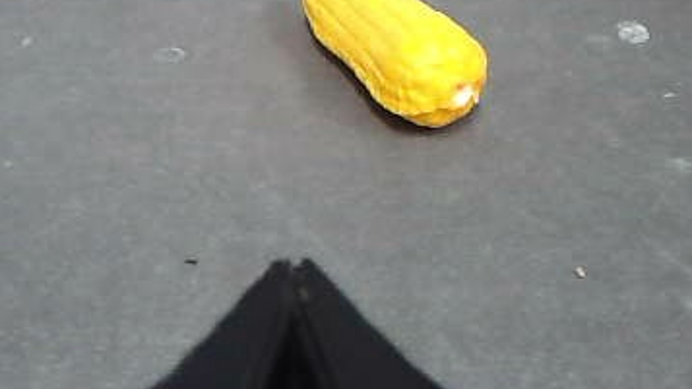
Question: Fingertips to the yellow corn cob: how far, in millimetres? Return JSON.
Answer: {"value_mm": 256}

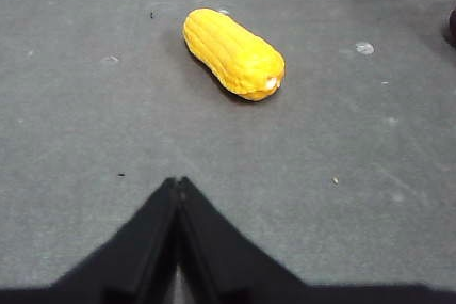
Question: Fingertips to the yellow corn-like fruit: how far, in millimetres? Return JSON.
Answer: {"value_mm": 256}

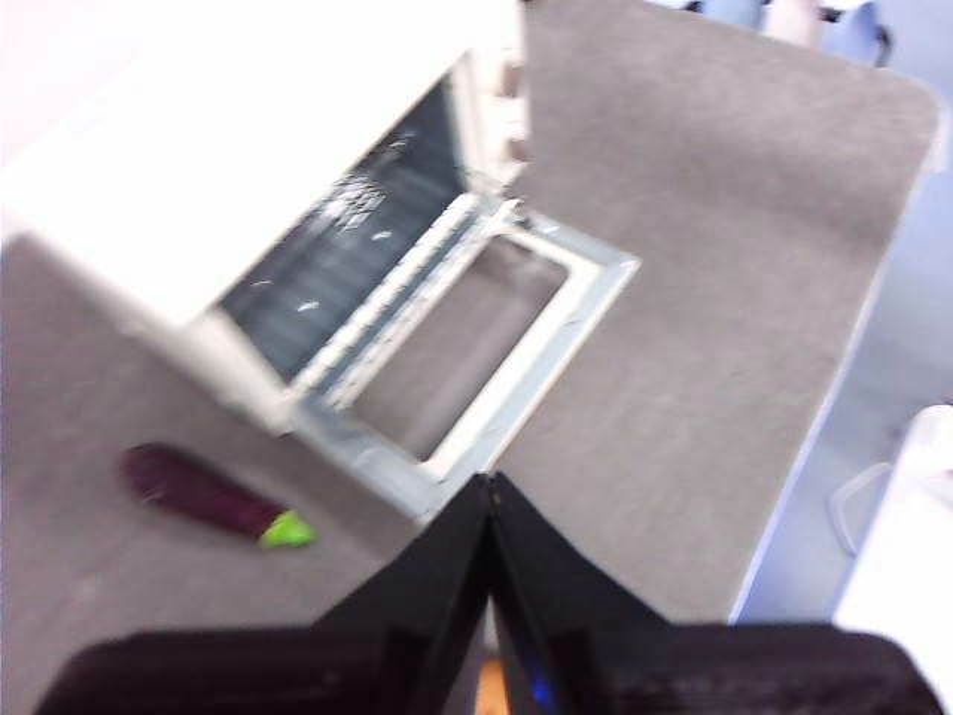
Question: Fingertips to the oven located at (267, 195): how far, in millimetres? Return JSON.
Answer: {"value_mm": 375}

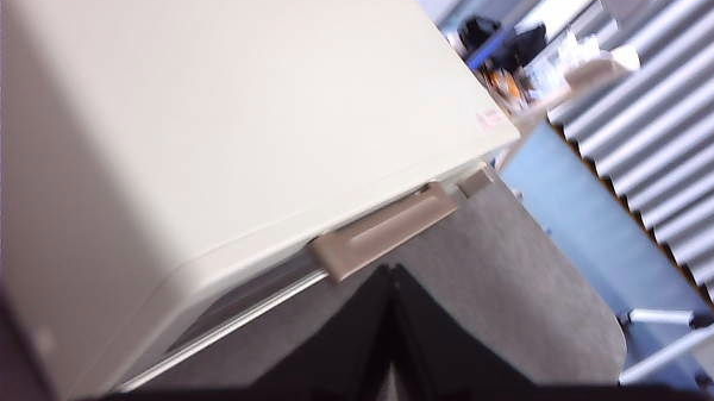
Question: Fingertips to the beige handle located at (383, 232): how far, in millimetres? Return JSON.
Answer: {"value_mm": 203}

